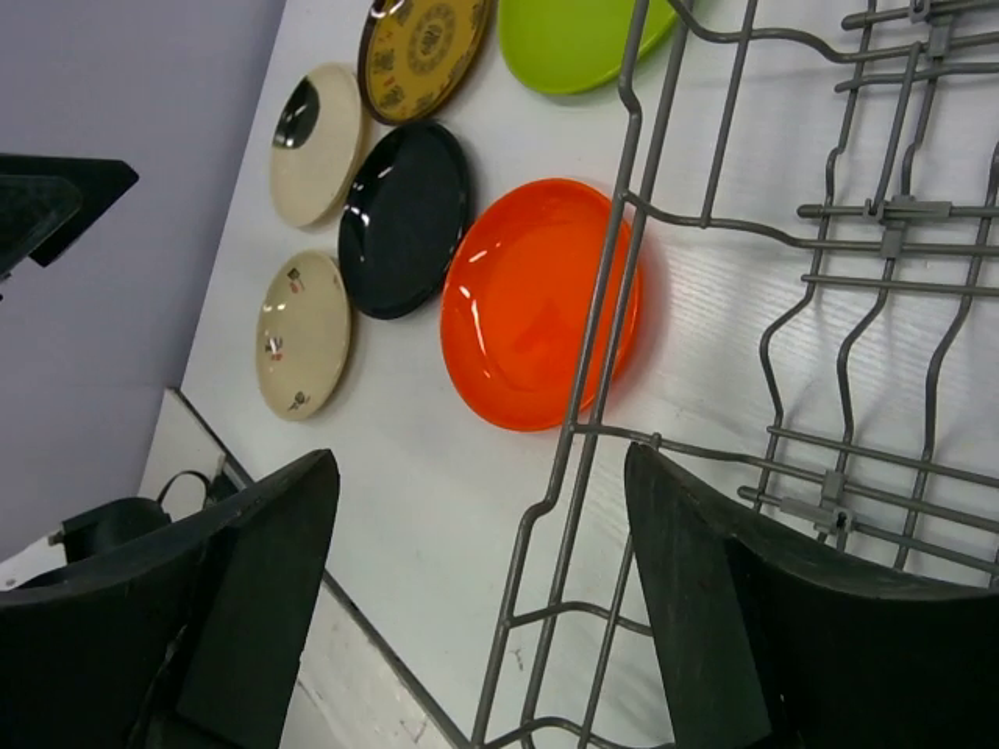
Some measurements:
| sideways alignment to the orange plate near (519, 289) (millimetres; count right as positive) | +17 |
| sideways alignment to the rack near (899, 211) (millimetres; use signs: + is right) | +168 |
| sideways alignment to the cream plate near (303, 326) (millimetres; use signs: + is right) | -173 |
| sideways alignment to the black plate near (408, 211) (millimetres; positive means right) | -65 |
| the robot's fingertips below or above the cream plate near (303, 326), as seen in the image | below |
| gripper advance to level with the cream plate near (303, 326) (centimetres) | 31.3 |
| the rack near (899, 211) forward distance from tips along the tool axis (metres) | 0.130 |
